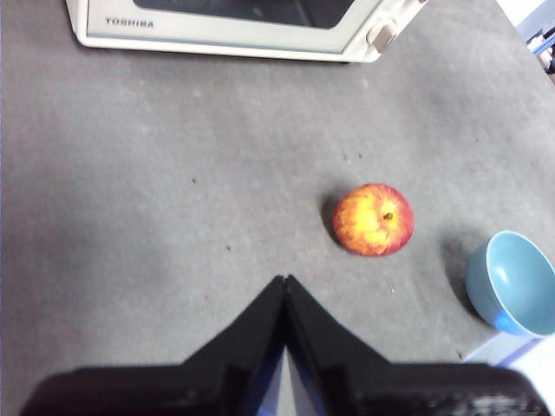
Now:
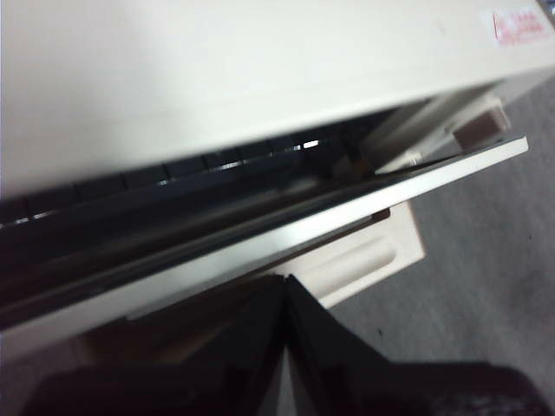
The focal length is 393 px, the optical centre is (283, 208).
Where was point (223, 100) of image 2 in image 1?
out of view
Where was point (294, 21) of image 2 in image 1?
out of view
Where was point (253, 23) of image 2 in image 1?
out of view
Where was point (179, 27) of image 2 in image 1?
out of view
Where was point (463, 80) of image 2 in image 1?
out of view
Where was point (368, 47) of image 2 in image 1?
out of view
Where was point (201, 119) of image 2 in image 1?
out of view
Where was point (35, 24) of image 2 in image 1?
out of view
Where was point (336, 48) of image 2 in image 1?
out of view
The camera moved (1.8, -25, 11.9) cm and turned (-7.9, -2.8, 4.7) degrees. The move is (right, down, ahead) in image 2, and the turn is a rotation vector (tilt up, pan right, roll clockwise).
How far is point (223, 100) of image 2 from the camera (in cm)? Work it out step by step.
Same point in image 1: out of view, so can't triangulate
Depth by eye ≈ 12.6 cm
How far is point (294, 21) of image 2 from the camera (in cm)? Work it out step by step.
Same point in image 1: out of view, so can't triangulate
Depth by eye ≈ 14.8 cm
